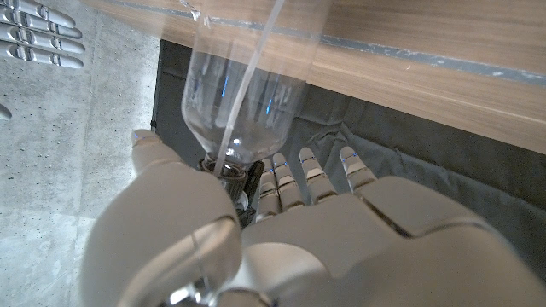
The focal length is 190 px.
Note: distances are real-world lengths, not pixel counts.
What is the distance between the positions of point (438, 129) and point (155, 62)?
1.009 metres

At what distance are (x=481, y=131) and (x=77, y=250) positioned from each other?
1438mm

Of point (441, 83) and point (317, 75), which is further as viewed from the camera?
point (317, 75)

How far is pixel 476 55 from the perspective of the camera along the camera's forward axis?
13.7 centimetres

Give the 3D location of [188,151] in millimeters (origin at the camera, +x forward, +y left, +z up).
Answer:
(775, 330, 27)

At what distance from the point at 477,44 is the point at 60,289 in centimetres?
149.5

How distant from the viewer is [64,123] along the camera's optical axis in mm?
688

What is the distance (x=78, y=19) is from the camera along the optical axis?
62.8 cm

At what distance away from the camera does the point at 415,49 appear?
0.518 feet

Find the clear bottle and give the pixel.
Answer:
[248,95]

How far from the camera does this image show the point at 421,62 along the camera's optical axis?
17.3 cm

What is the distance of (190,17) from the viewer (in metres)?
0.313

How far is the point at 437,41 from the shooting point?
137 mm

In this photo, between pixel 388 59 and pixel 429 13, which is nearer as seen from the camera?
pixel 429 13

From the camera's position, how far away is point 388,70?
0.713ft

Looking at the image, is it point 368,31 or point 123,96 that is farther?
point 123,96

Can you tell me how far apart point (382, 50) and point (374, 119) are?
0.872 feet

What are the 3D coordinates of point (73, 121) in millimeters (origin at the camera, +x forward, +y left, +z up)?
(706, 726, 127)
